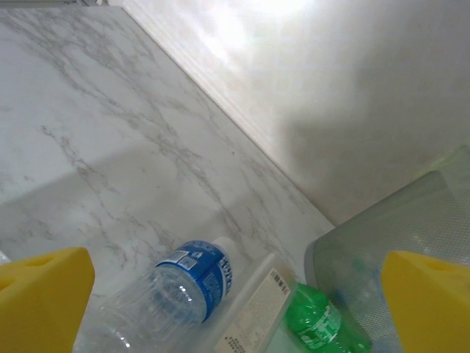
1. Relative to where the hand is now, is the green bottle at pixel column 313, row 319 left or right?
right
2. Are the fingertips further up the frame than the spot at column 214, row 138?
no
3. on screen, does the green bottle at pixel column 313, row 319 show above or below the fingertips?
below
